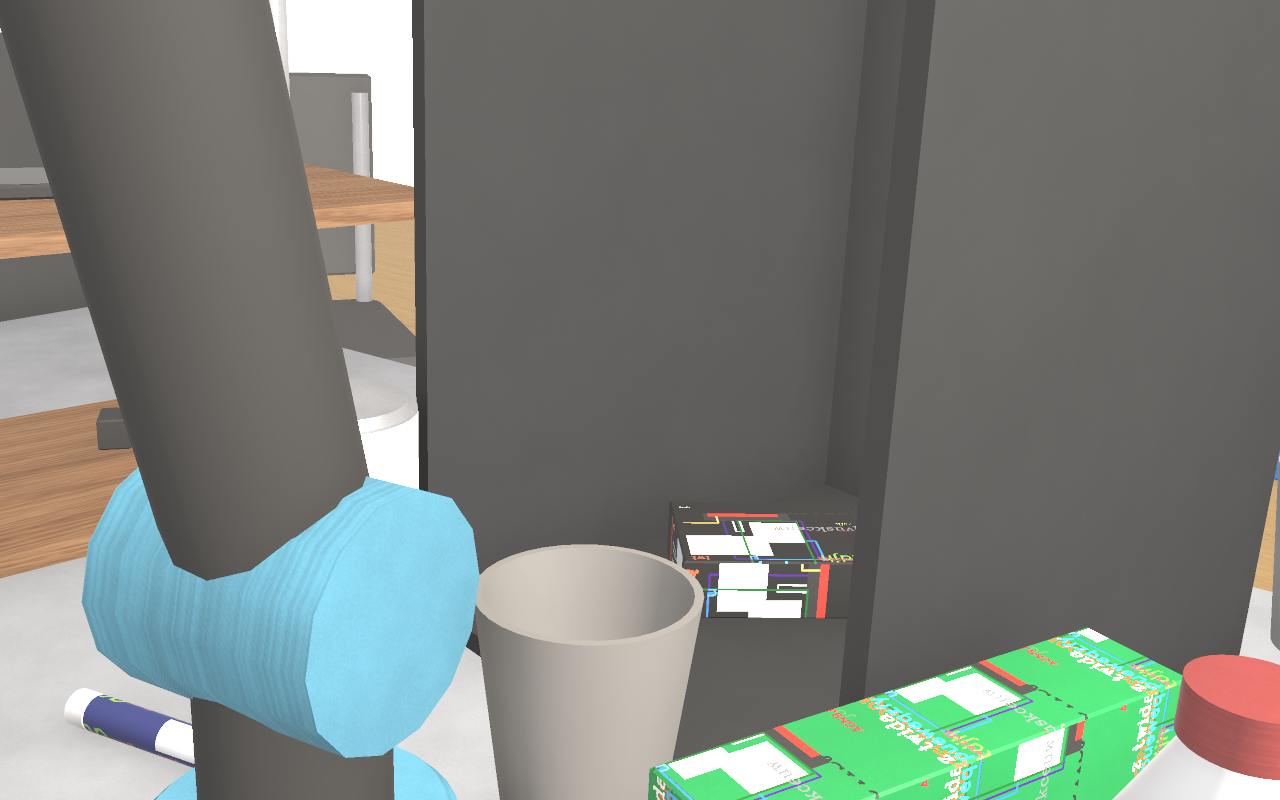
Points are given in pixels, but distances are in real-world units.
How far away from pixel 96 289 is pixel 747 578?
349mm

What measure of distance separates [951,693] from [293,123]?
240 millimetres

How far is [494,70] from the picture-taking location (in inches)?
21.30

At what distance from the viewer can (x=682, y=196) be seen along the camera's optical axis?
24.76 inches

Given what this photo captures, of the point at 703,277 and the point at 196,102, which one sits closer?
the point at 196,102

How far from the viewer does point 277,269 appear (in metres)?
0.30

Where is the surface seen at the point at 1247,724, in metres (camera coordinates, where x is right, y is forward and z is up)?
(0.126, 0.264, -0.067)

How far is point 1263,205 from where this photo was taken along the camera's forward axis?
48.4cm

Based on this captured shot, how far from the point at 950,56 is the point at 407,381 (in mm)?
681

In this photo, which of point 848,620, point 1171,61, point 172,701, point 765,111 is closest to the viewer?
point 848,620

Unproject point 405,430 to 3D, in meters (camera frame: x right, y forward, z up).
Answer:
(-0.099, 0.538, -0.013)

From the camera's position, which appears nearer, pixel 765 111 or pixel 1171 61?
pixel 1171 61

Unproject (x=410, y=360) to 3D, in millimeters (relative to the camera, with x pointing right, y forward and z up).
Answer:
(-345, 1919, 59)

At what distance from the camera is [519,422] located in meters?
0.60

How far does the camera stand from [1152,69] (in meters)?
0.41

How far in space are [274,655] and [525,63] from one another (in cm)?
31.2

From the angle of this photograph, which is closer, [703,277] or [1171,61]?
[1171,61]

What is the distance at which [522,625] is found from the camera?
444 mm

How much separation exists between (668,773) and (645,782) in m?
0.09

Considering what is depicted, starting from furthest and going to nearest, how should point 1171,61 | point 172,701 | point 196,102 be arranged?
point 172,701, point 1171,61, point 196,102

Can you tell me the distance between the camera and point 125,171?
0.28m

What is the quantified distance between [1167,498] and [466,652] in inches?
11.75

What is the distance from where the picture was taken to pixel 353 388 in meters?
0.56
